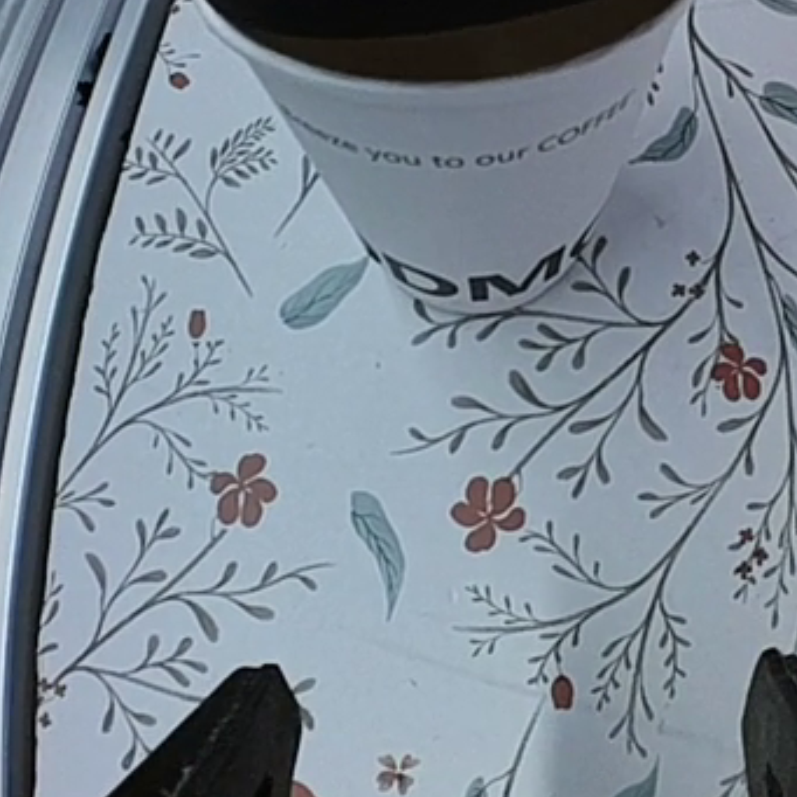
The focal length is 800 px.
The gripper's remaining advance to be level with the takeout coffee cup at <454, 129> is 2.0 inches.
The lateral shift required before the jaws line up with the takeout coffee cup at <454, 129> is 0.3 inches to the left.
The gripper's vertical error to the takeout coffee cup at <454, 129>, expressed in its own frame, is 2.4 inches up.
